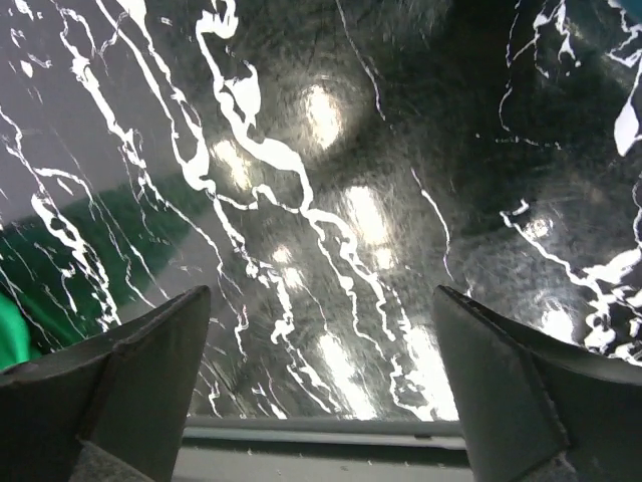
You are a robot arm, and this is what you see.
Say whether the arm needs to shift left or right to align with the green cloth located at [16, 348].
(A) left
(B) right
A
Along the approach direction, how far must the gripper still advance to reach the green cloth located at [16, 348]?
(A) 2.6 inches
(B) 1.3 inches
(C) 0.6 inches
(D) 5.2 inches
A
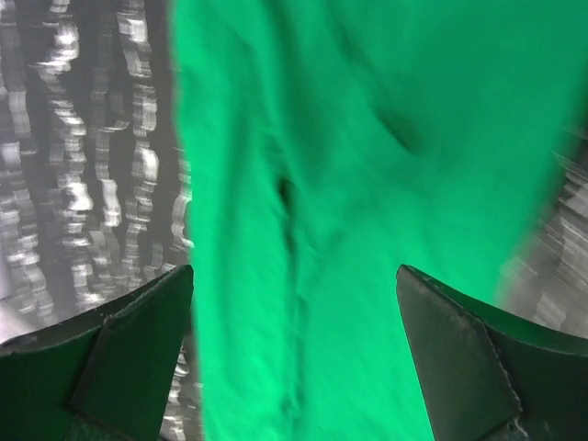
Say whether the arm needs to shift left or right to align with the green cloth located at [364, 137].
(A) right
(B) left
A
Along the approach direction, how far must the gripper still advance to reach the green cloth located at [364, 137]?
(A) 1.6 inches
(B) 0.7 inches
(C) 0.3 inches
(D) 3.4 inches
D
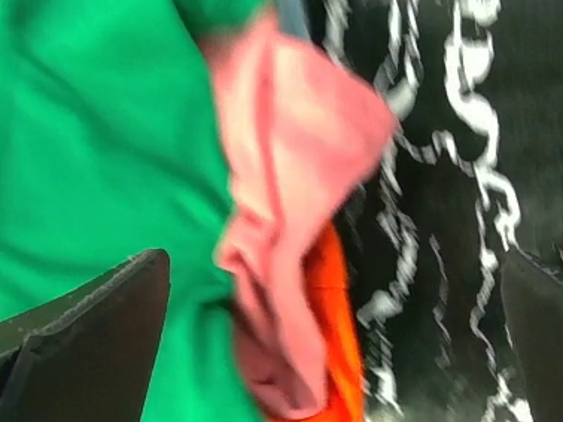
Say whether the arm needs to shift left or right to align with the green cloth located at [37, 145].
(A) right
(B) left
B
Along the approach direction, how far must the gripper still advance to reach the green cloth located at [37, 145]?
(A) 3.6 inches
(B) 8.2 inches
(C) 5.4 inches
A
